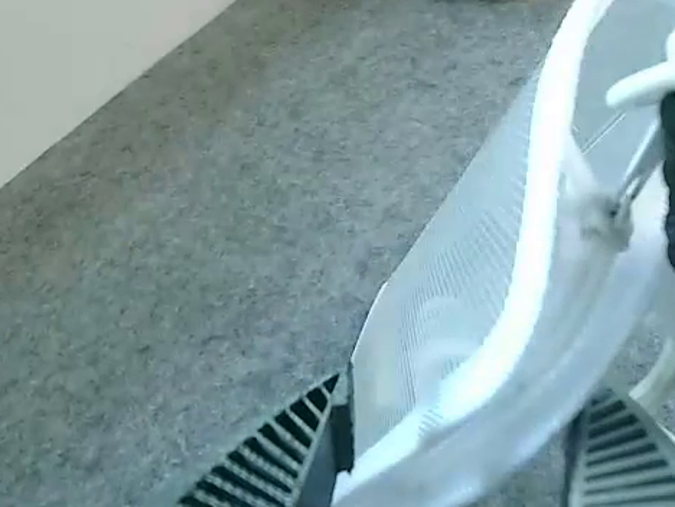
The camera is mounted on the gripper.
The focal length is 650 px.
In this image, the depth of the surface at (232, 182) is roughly 0.418 metres.
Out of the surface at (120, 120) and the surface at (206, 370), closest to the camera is the surface at (206, 370).
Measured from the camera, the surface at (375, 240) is 0.356 metres away.
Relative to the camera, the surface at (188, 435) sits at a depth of 0.305 metres.
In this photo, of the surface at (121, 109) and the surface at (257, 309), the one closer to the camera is the surface at (257, 309).
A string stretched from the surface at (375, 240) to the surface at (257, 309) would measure 0.074 metres.
